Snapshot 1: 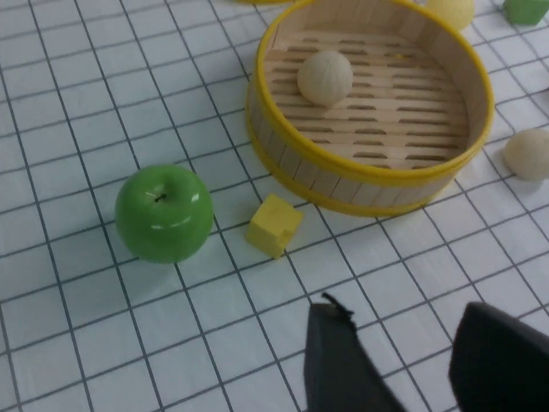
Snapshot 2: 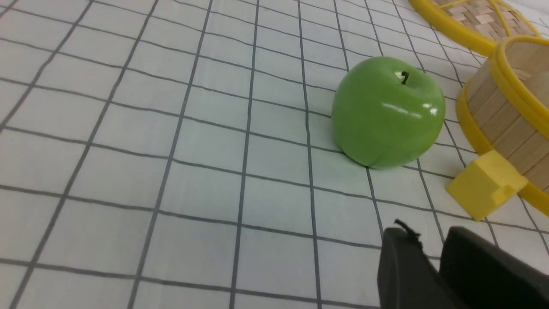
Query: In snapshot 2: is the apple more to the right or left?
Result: Right.
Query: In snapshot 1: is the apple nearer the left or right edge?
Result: Left.
